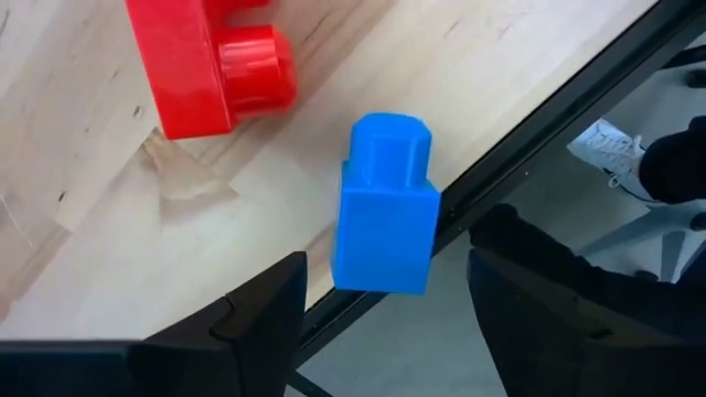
Which way the blue block near (388, 213) moves to reach the red block near (218, 66), left or right in the image: left.
The way the blue block near (388, 213) must go, vertically in the frame, to land at the red block near (218, 66) is up.
